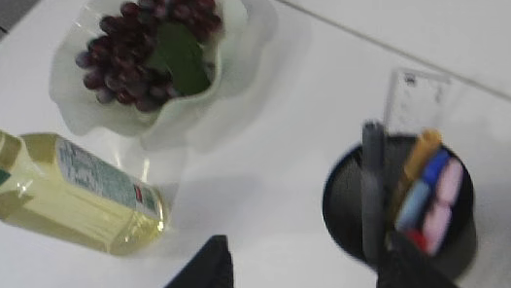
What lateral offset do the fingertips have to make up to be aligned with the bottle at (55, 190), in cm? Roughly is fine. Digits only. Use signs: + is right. -17
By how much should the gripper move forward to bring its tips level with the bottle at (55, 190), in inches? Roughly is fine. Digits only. 8
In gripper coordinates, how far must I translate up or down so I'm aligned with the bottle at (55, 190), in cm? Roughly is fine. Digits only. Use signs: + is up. -9
